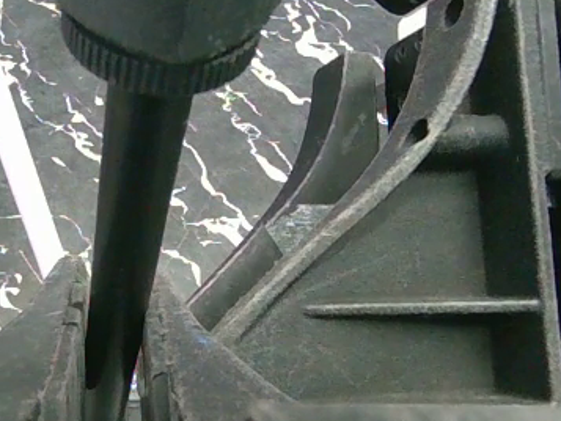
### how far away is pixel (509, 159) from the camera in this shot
It's about 161 mm away.

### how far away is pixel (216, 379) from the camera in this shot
It's about 85 mm away.

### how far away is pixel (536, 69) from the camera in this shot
It's about 161 mm away.

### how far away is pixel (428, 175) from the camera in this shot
It's about 164 mm away.

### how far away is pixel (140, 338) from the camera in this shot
It's about 117 mm away.

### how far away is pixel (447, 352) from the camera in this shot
It's about 159 mm away.

